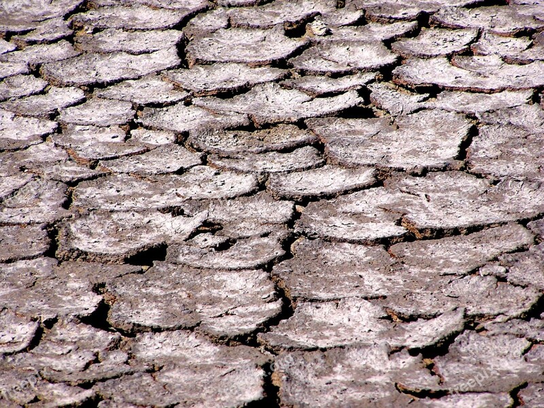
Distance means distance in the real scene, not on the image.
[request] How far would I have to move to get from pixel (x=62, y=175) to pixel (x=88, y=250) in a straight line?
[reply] Approximately 17.9 centimetres.
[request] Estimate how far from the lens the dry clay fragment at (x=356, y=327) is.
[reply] Approximately 109.6 centimetres.
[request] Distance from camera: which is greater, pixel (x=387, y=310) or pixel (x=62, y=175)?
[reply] Pixel (x=62, y=175).
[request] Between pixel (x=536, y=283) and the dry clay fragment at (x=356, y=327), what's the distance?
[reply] Approximately 18.8 centimetres.
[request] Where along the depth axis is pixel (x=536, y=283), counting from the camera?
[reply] Approximately 111.8 centimetres.
